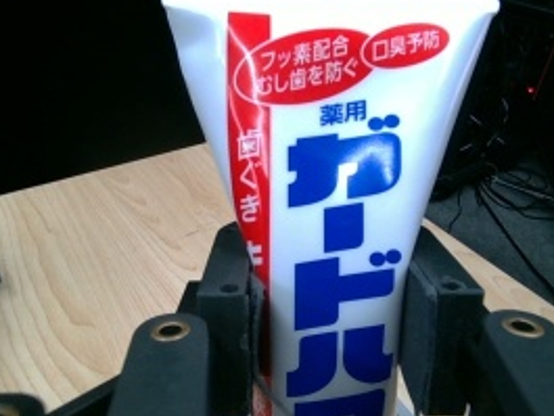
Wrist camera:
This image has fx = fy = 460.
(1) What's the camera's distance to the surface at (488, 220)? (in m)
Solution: 1.64 m
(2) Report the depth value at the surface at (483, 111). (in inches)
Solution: 65 in
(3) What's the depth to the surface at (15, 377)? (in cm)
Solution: 31 cm
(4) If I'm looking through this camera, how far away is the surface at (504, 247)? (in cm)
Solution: 153 cm
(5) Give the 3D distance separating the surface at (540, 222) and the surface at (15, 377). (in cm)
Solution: 177 cm
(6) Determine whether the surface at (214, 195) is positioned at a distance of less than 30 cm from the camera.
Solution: no
